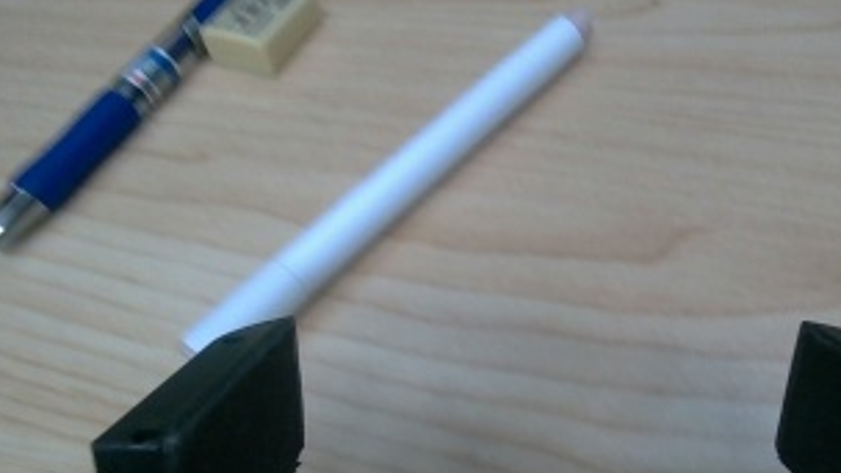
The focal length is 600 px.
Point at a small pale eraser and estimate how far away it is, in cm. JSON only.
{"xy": [255, 31], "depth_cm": 17.8}
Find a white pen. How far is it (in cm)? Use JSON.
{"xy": [316, 255], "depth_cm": 13.8}
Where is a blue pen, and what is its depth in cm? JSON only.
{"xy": [51, 178], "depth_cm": 15.7}
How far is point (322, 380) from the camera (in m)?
0.133
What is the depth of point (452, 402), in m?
0.129
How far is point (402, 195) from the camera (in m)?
0.149
